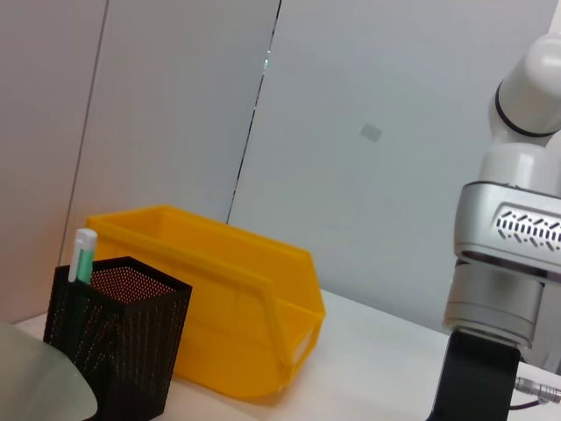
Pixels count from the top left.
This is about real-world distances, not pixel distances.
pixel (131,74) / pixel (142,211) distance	14.4 cm
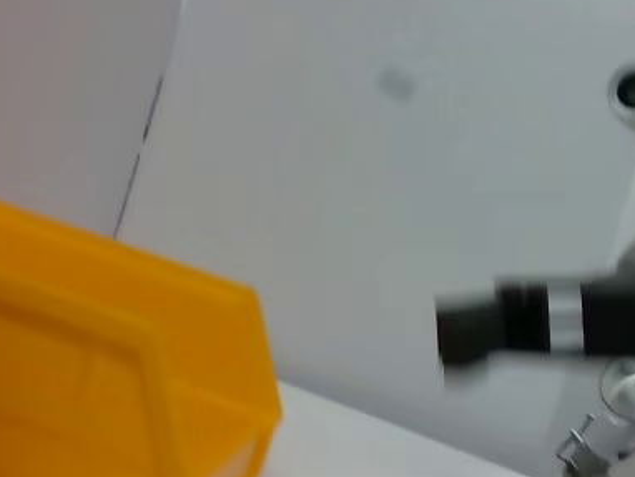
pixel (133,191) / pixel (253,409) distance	39.3 cm
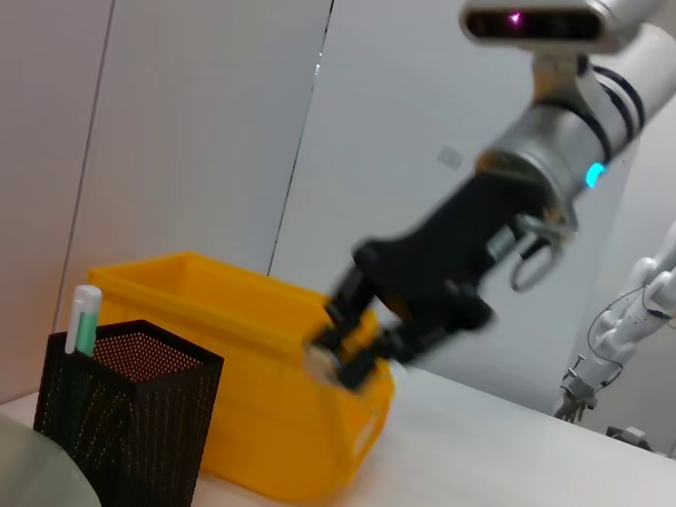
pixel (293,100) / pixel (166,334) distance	47.7 cm
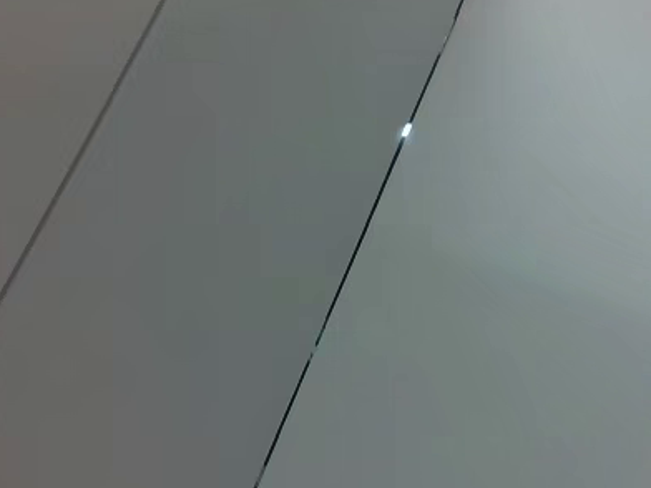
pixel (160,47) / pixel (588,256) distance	48.1 cm
